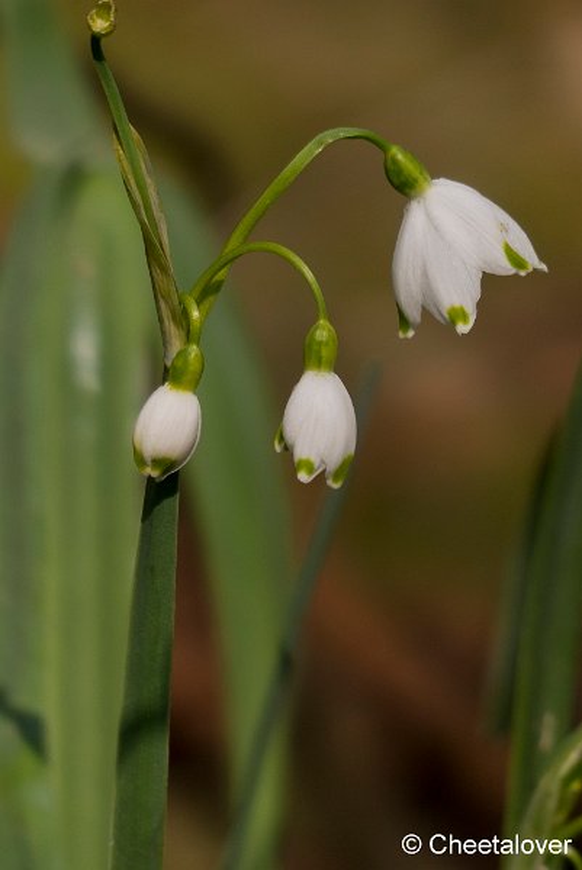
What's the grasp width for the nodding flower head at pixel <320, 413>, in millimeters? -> 8 mm
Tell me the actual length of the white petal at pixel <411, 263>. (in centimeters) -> 1.5 cm
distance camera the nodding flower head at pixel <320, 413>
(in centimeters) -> 20.6 cm
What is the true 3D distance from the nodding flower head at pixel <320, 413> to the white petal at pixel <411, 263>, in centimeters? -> 2.1 cm
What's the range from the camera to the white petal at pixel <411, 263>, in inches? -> 8.2 in
